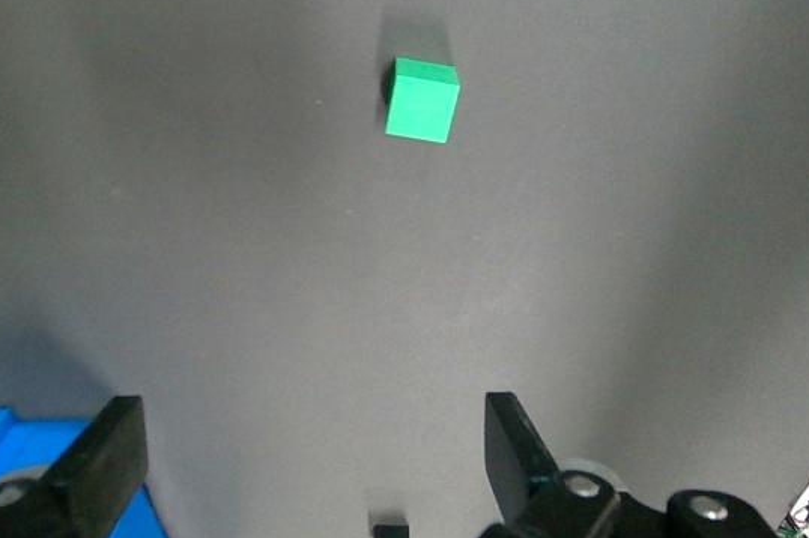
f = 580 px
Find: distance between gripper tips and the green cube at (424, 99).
about 21 cm

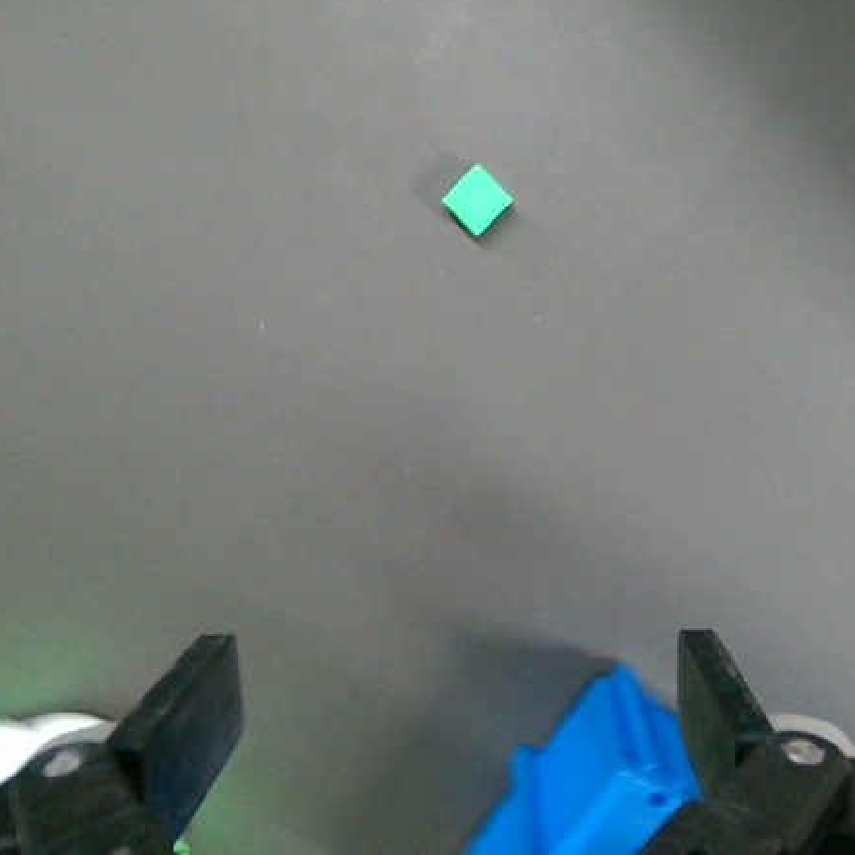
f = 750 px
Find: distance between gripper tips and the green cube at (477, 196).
about 43 cm

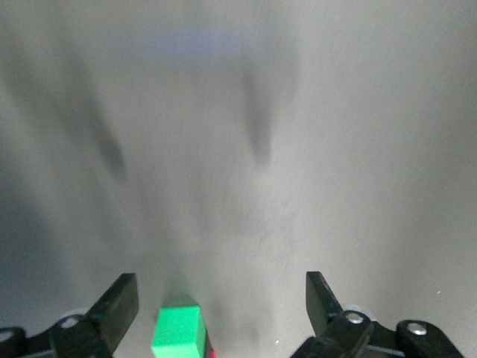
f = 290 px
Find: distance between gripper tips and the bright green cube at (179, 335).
about 9 cm

